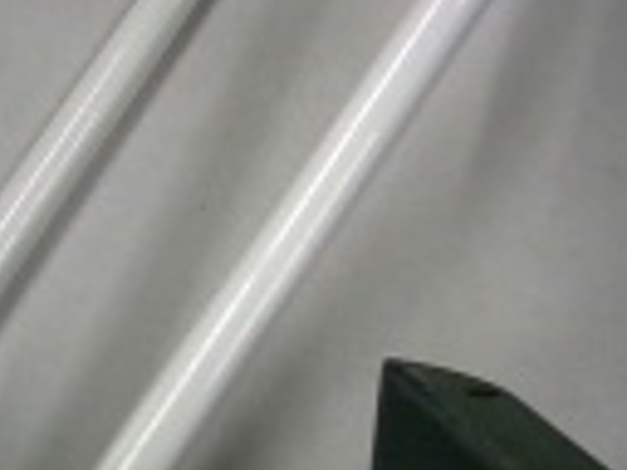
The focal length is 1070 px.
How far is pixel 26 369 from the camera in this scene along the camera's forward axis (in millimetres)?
124

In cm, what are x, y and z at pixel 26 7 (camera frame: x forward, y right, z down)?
(14.5, -3.9, -3.1)

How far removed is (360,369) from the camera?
12.9cm

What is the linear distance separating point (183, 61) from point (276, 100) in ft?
0.044

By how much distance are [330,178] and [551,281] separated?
2.9 cm

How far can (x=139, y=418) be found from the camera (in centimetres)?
12.3

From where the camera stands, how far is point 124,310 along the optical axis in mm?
129

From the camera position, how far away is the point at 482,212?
0.139m

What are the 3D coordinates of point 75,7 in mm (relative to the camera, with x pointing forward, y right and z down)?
(145, -32, -31)

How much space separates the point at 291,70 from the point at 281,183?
1.6 cm

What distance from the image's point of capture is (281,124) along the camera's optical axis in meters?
0.141

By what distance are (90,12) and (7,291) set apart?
0.136ft

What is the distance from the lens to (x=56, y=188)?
0.134m

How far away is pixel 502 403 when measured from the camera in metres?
0.090

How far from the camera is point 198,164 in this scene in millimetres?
138

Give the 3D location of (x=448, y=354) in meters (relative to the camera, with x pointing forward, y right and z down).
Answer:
(0.131, 0.015, 0.014)
